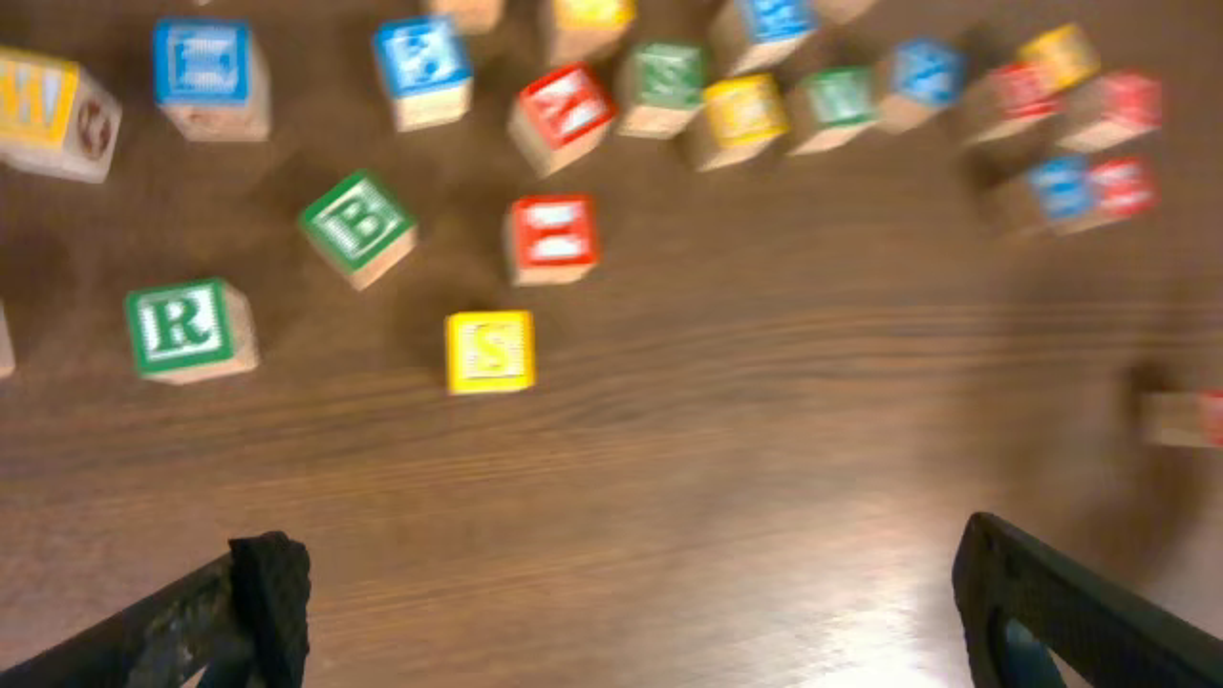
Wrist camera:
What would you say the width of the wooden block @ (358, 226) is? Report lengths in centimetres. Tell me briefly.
Edge to edge, the wooden block @ (358, 226) spans 3.2 centimetres.

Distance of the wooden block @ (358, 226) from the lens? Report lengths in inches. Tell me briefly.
In this image, the depth of the wooden block @ (358, 226) is roughly 9.3 inches.

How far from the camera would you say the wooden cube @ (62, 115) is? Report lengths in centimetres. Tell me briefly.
The estimated depth of the wooden cube @ (62, 115) from the camera is 21.3 centimetres.

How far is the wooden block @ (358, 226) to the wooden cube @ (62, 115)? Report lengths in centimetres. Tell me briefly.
Measured point to point, the wooden block @ (358, 226) and the wooden cube @ (62, 115) are 10.3 centimetres apart.

